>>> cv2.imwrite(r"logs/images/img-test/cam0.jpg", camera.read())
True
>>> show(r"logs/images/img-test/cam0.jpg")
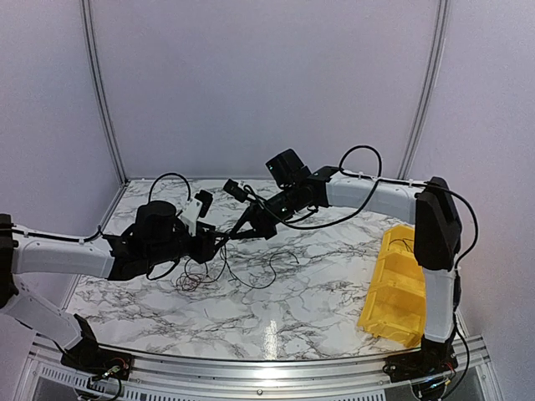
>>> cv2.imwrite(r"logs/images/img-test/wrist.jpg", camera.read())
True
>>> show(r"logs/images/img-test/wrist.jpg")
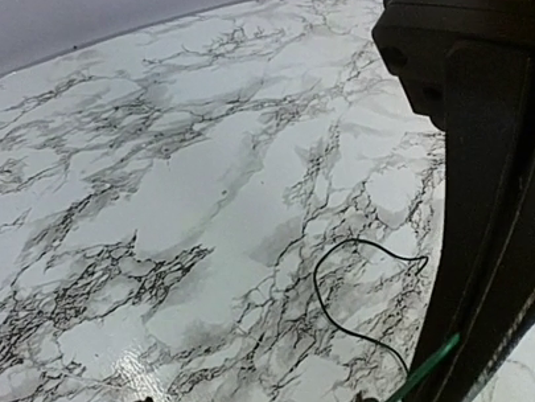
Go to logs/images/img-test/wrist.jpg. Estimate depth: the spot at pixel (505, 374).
It's roughly 10.7 inches from the lens.
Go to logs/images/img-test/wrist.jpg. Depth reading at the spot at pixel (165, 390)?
Somewhere near 9.5 inches.
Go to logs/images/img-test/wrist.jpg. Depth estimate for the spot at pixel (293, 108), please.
About 17.3 inches from the camera.
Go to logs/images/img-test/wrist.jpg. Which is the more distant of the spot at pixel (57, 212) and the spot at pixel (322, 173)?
It's the spot at pixel (322, 173).
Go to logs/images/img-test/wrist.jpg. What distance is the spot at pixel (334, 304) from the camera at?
The depth is 11.7 inches.
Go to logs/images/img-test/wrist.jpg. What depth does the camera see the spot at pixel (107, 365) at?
Its depth is about 9.7 inches.
